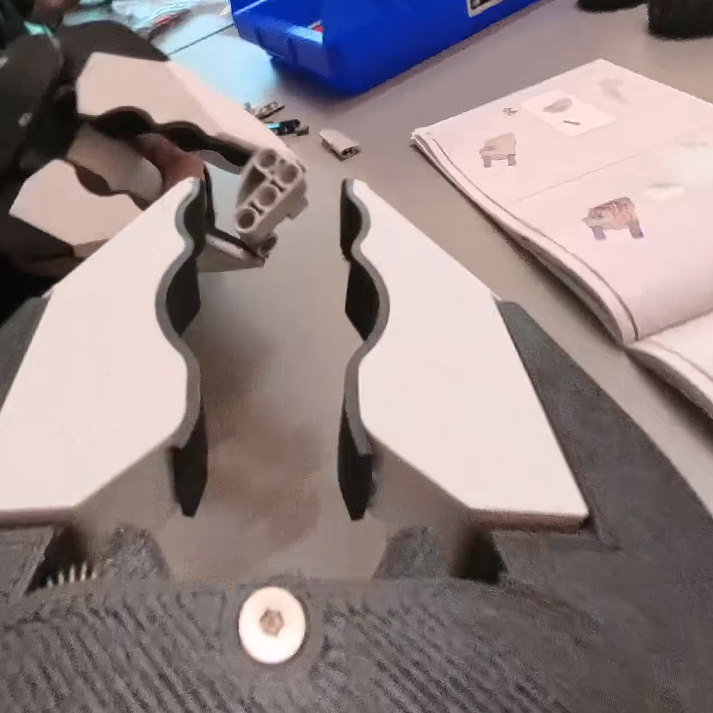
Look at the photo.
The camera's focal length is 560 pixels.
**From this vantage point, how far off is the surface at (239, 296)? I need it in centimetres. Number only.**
28.6

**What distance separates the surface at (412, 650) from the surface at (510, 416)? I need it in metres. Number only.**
0.034

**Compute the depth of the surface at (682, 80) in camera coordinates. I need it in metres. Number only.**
0.311

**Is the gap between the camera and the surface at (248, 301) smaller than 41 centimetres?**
Yep.

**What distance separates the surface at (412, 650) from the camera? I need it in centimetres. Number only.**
5.6

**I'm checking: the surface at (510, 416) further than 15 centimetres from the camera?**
Nope.

